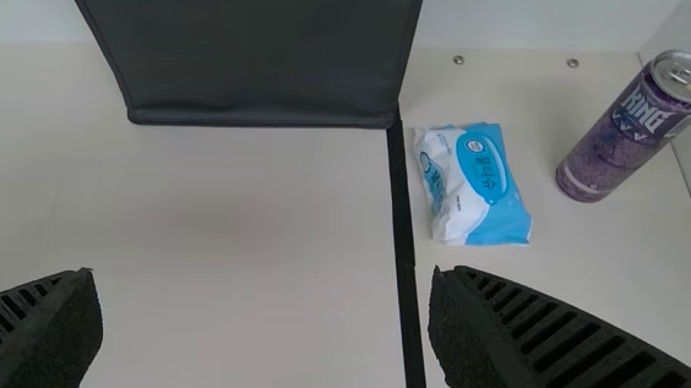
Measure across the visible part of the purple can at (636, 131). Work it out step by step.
Physical size ≈ 5.5 cm
Endpoints: (609, 107), (658, 150)
Size in the image = √((658 − 609)² + (150 − 107)²) = 65 px
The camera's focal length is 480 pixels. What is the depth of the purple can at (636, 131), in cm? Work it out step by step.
Distance from the camera = focal length × physical size / size in the image = 480 × 5.5 / 65 = 40.6 cm
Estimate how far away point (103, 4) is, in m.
0.411
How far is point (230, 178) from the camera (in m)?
0.510
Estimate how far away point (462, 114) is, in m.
0.553
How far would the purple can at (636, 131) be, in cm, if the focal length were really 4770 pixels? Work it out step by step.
Distance from the camera = focal length × physical size / size in the image = 4770 × 5.5 / 65 = 403.6 cm
